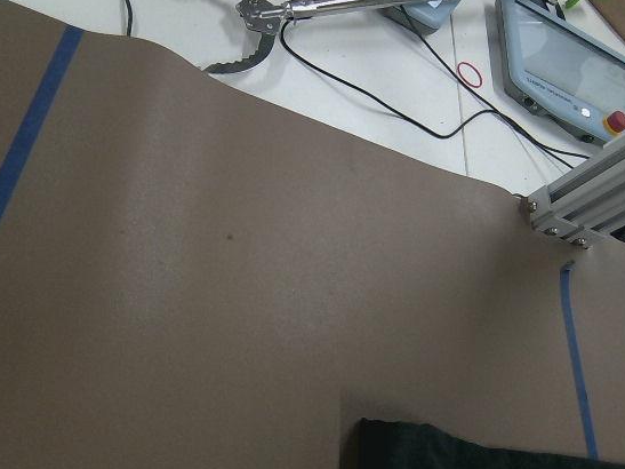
Pixel [488, 206] is more remote from the camera than pixel [328, 399] by 13.4 cm.
The estimated depth of pixel [73, 360] from the camera is 24.8 cm.
Measured point to point, pixel [73, 360] and pixel [469, 315] are 25.3 cm apart.
Depth comparison of pixel [469, 315] and pixel [338, 436]: the farther is pixel [469, 315].
The z-distance from the camera to pixel [384, 248] is 36.4 cm.
The real-world distance between pixel [417, 430] and pixel [338, 436] is approximately 4.4 cm.
